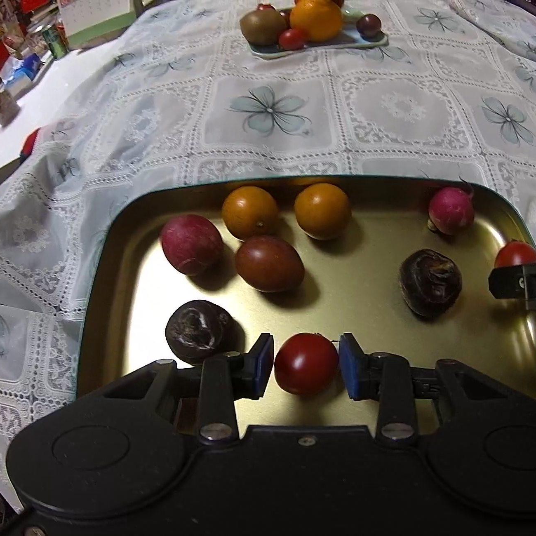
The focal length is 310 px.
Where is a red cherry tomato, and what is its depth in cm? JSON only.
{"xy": [306, 369], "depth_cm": 14.0}
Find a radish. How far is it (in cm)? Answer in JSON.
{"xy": [450, 210], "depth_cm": 20.2}
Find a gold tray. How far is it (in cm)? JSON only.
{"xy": [111, 264], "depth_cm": 19.0}
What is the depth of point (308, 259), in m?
0.214
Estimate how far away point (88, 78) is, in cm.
38.6
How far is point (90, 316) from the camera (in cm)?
16.1
